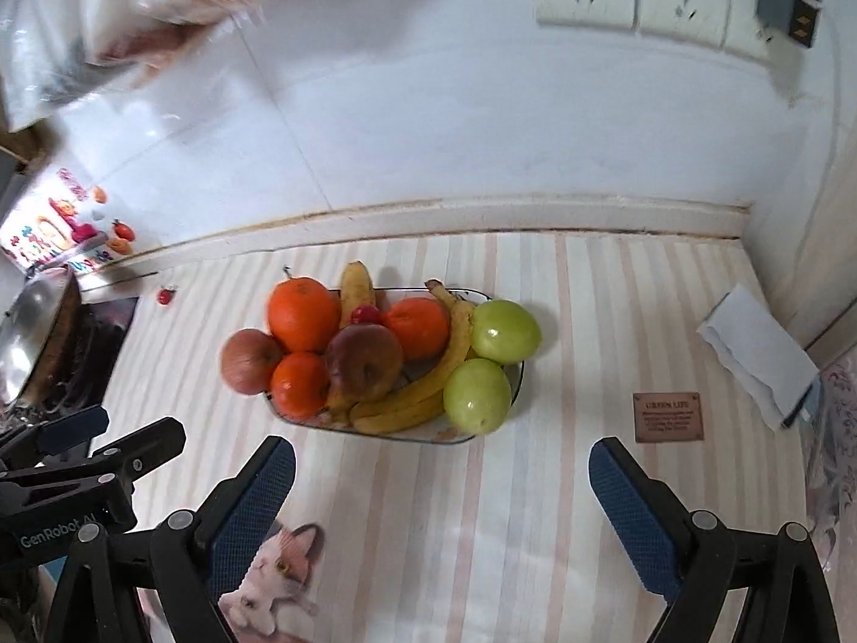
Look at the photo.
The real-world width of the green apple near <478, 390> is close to 2.1 in.
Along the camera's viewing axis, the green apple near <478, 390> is 11.0 in out.
